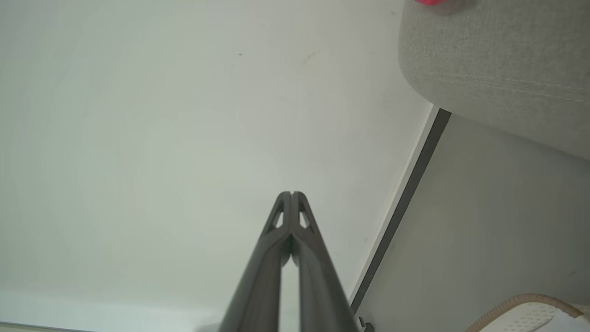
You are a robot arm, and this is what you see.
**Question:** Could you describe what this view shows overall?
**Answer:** A grey gripper reaches up from the bottom over a mostly bare, pale surface with a few faint marks. To the right, a dark strip runs along the edge of the pale surface, with a rounded grey, fabric-like object above and part of a white, tan-edged item in the lower corner. A bit of something pinkish-red peeks in at the top.

**Question:** Can you tell how far the point at (498, 69) is from the camera? Roughly is fine.
**Answer:** 181 mm.

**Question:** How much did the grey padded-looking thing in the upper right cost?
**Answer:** The photo can't tell.

**Question:** From the viewpoint of this shot, is point (231, 34) under 700 mm away?
**Answer:** Yes.

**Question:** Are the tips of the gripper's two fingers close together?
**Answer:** Yes, the two fingertips are nearly touching.

